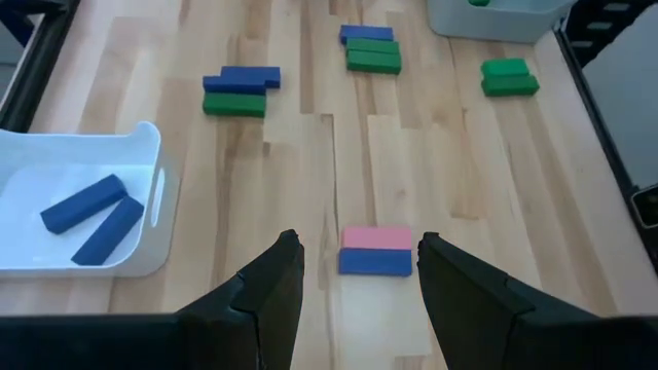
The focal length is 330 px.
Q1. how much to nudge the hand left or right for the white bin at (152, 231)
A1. 171 mm to the left

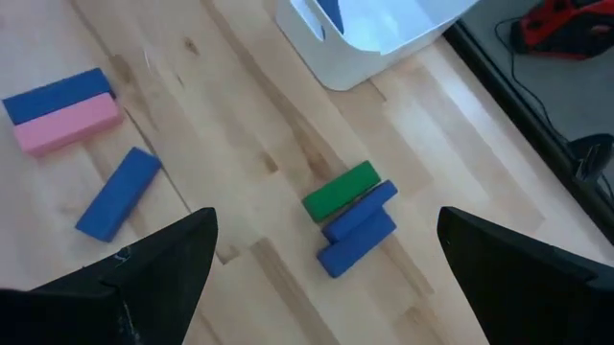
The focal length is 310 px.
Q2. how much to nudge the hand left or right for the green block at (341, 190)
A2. 22 mm to the right

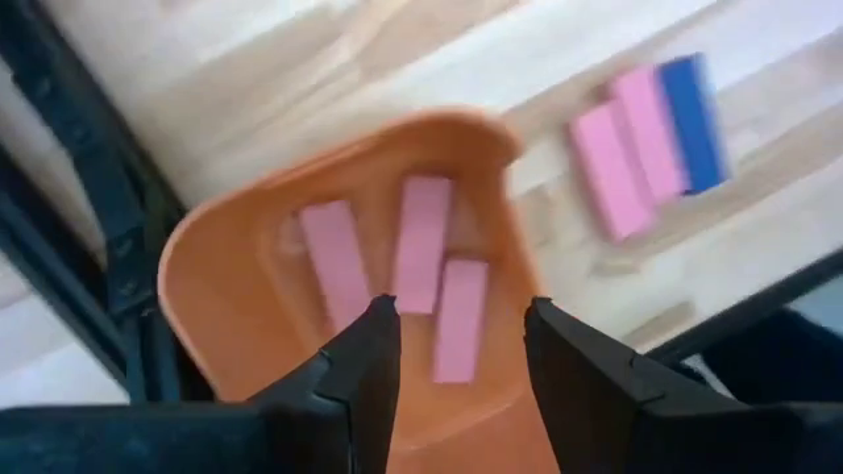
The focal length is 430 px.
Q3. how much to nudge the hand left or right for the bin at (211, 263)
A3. 99 mm to the left

